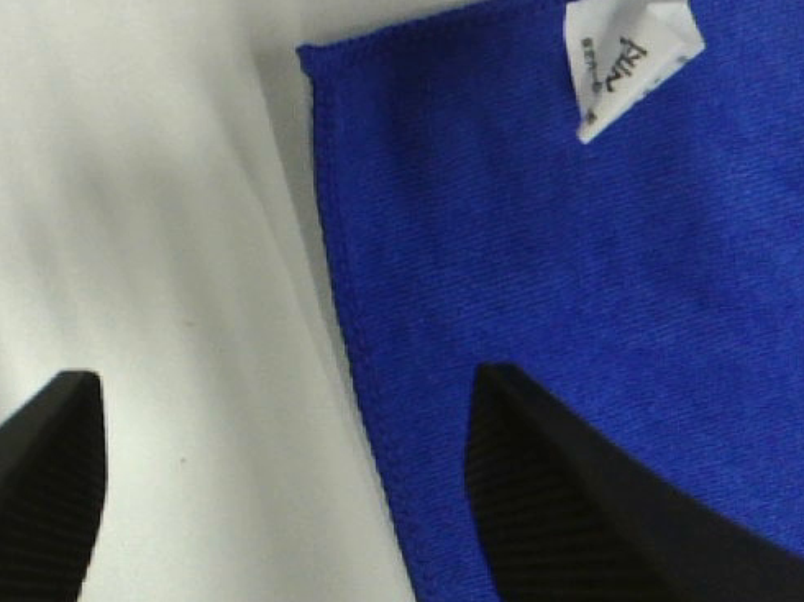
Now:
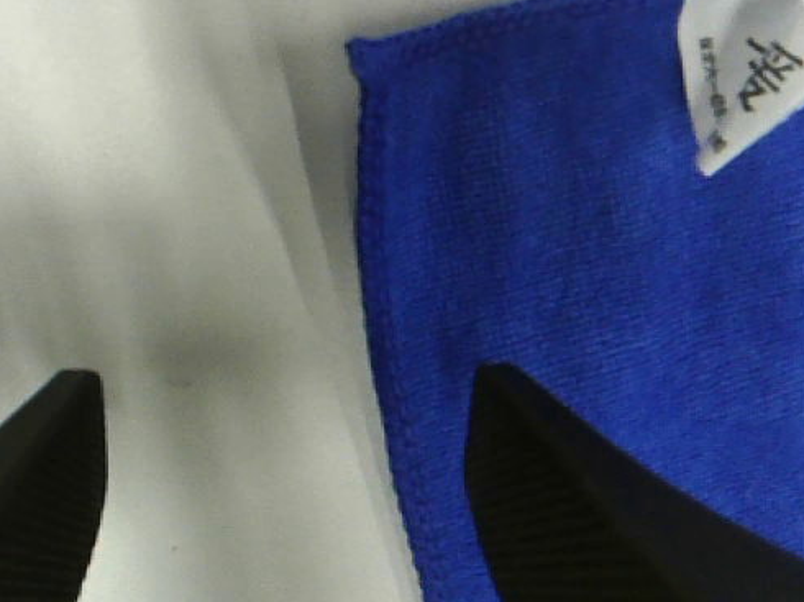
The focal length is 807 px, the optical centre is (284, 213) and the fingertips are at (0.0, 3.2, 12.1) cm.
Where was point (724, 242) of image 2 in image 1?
[615, 200]
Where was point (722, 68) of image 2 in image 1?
[600, 61]
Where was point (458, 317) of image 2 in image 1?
[403, 265]
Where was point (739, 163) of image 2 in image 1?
[612, 133]
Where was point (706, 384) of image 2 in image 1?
[608, 316]
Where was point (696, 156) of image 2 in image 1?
[577, 129]
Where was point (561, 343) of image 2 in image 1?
[487, 284]
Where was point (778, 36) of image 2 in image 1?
[631, 34]
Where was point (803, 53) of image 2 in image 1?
[646, 45]
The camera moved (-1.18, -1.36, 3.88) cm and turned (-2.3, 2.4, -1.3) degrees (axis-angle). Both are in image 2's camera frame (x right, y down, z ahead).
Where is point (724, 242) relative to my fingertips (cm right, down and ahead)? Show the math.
Match in image 1: (615, 200)
Lens distortion: small
Without the rotation = (615, 200) rotated by (2.3, -2.4, 1.3) degrees = (577, 175)
Parallax in x = 577 − 724 = -147 px
Pixels from centre = 577 − 284 = 293 px
Depth = (focal length × move right − pixels from centre × move ahead) / parallax = (807 × (-1.18) − 293 × 3.88) / (-147) = (-952.26 − 1136.84) / (-147) = -2089.1 / (-147) = 14.2 cm
Right of the camera = (x − centre x) × depth / focal length = (724 − 284) × 14.2 / 807 = 7.7 cm
Down from the camera = (y − centre y) × depth / focal length = (242 − 213) × 14.2 / 807 = 0.5 cm
Offset = (right, down, depth) − fingertips = (7.7, 0.5, 14.2) − (0.0, 3.2, 12.1) = (7.7, -2.7, 2.1) cm
Between the fingers? no
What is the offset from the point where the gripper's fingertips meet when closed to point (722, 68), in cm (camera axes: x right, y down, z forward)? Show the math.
Match in image 1: (600, 61)
Lens distortion: small
Without the rotation = (600, 61) rotated by (2.3, -2.4, 1.3) degrees = (568, 37)
Parallax in x = 568 − 722 = -154 px
Pixels from centre = 568 − 284 = 284 px
Depth = (focal length × move right − pixels from centre × move ahead) / parallax = (807 × (-1.18) − 284 × 3.88) / (-154) = (-952.26 − 1101.92) / (-154) = -2054.18 / (-154) = 13.3 cm
Right of the camera = (x − centre x) × depth / focal length = (722 − 284) × 13.3 / 807 = 7.2 cm
Down from the camera = (y − centre y) × depth / focal length = (68 − 213) × 13.3 / 807 = -2.4 cm
Offset = (right, down, depth) − fingertips = (7.2, -2.4, 13.3) − (0.0, 3.2, 12.1) = (7.2, -5.6, 1.2) cm
Between the fingers? no
